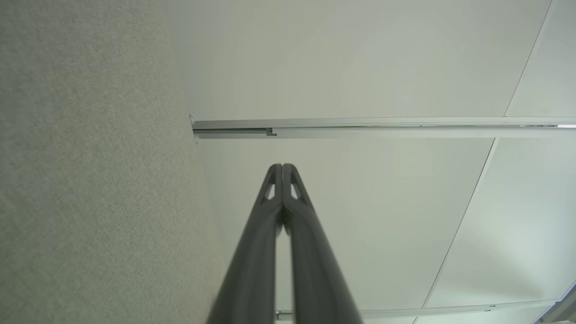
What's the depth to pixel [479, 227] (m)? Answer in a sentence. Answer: From where the picture was taken, pixel [479, 227] is about 0.849 m away.
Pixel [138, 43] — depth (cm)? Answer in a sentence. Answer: Looking through the camera, pixel [138, 43] is about 23.8 cm away.
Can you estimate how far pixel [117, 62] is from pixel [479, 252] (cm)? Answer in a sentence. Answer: Measured in 3D, the distance from pixel [479, 252] to pixel [117, 62] is 129.3 cm.
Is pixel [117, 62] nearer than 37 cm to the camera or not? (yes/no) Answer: yes
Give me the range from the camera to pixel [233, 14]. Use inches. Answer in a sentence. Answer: Along the camera's viewing axis, pixel [233, 14] is 22.9 in out.
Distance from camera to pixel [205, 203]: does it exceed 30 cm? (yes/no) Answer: yes
